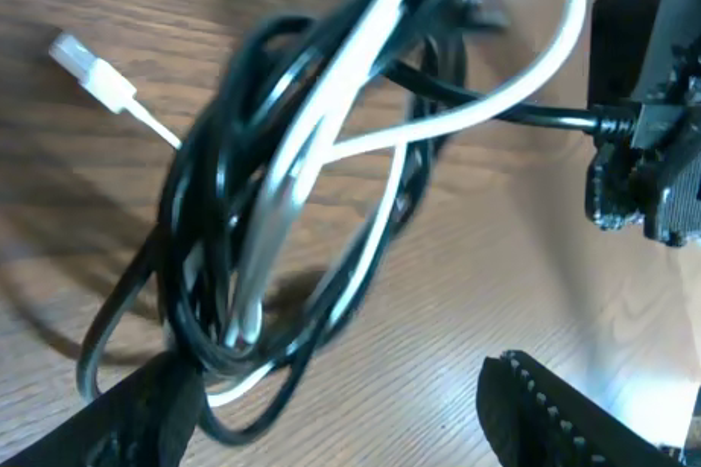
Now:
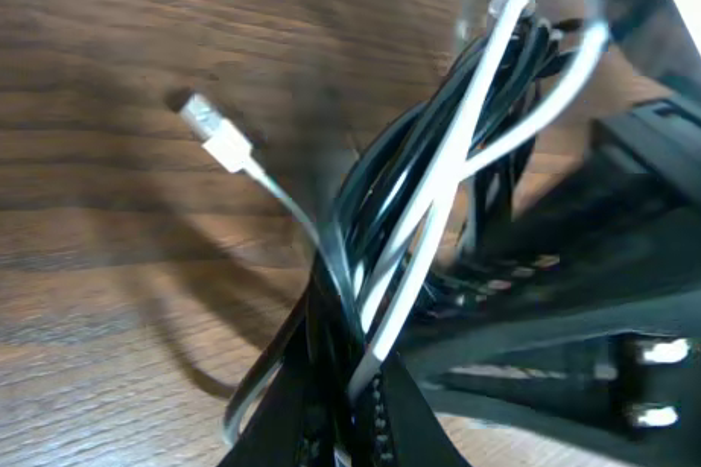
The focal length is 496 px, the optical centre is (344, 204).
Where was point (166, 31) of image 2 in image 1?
[76, 30]
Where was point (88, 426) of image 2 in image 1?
[15, 419]
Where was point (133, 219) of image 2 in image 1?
[51, 214]
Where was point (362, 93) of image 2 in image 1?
hidden
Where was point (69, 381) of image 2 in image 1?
out of view
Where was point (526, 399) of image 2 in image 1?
moved
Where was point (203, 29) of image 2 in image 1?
[113, 28]
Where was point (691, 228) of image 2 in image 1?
moved
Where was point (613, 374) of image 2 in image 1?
moved
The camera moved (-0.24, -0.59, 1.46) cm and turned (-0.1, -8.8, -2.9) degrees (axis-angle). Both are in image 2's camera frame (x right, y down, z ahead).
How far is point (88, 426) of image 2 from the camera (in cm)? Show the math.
Same point in image 1: (15, 419)
Lens distortion: small
With the camera's turn undone = (15, 419) rotated by (0.1, 8.8, 2.9) degrees = (106, 386)
Shift in y = 386 - 426 = -40 px
Pixels from centre = 386 - 204 = 182 px
Depth = (focal length * move down - pixels from centre * move ahead) / shift = (496 * (-0.59) - 182 * 1.46) / (-40) = (-292.64 - 265.72) / (-40) = -558.36 / (-40) = 14.0 cm
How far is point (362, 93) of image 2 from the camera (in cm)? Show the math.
Same point in image 1: hidden, so can't triangulate
Depth: about 21.4 cm
